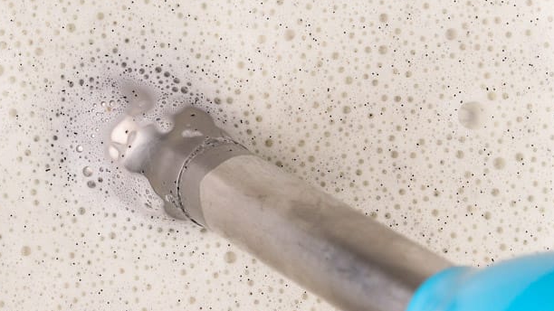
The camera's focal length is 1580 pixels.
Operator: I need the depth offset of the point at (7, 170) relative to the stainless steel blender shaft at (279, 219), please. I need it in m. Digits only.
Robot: 0.106
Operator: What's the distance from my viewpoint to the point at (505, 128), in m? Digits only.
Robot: 0.485
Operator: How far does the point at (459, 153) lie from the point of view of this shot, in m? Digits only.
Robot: 0.486
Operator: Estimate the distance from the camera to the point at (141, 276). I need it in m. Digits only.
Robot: 0.480
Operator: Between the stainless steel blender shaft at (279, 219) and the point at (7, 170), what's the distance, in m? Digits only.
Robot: 0.129
